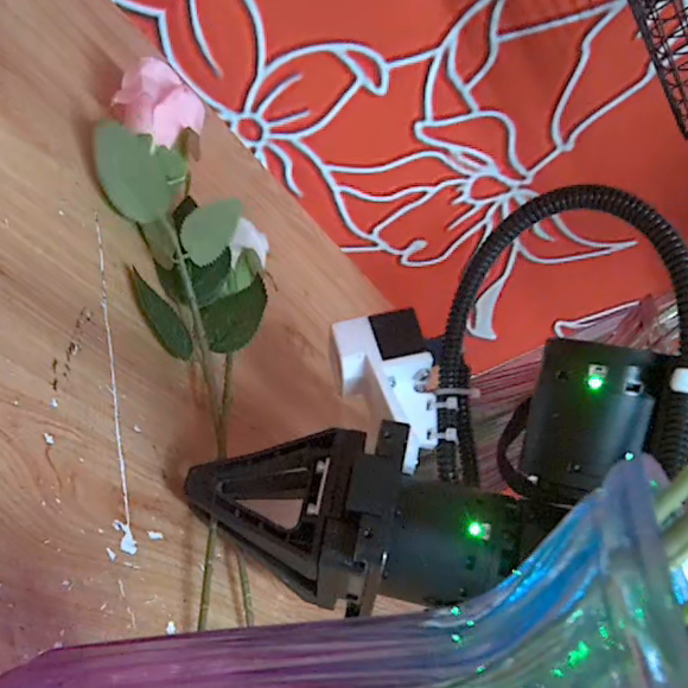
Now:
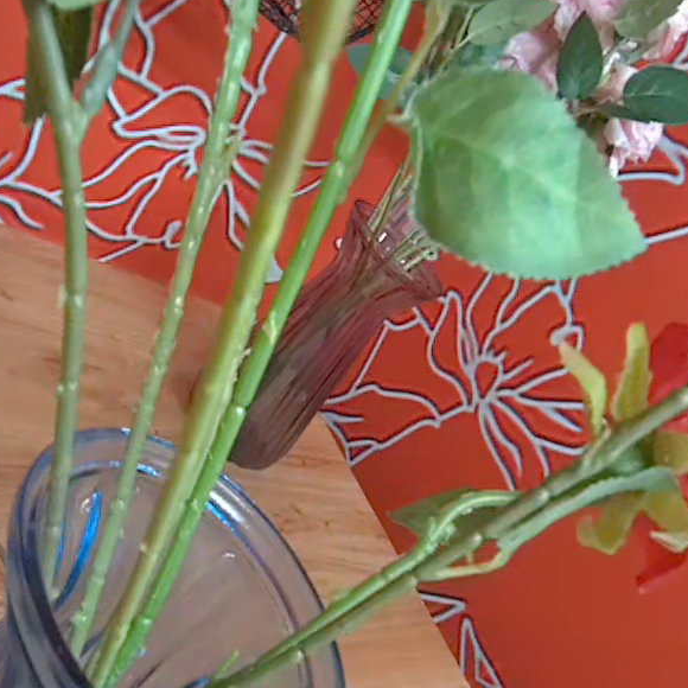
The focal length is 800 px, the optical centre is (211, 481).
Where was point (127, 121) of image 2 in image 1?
[430, 125]
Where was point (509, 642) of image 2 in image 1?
out of view
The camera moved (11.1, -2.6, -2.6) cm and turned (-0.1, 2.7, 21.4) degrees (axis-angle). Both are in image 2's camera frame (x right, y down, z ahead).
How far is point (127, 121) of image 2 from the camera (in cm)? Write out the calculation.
Match in image 1: (430, 125)
Lens distortion: small, but non-square pixels can throw off triangulation
Depth by eye ≈ 69.4 cm
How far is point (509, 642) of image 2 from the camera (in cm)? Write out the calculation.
Match in image 1: out of view, so can't triangulate
Depth by eye ≈ 81.4 cm
